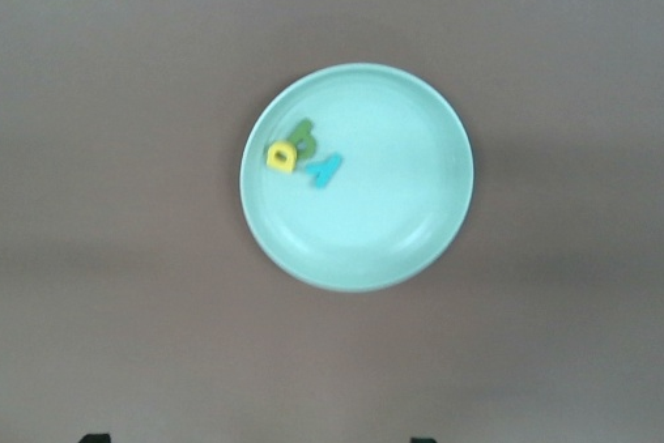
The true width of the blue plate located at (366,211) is 0.196 m.
